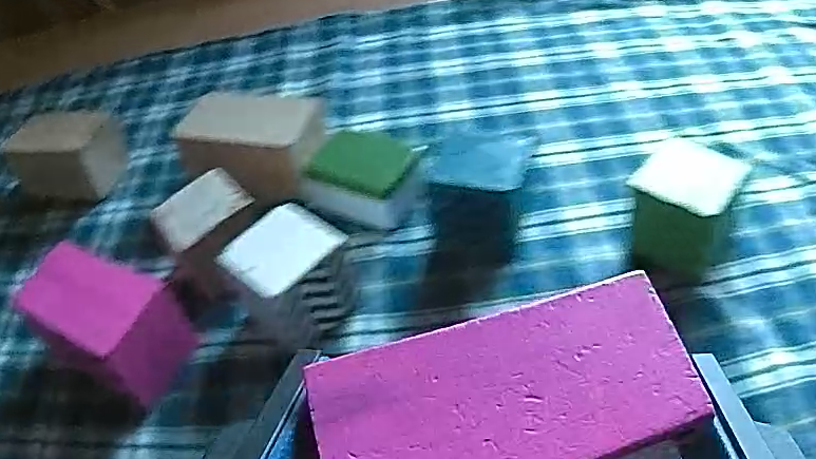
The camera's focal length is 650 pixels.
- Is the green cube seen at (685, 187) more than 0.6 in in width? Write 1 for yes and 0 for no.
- 1
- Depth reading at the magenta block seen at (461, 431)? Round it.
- Roughly 3 in from the viewpoint.
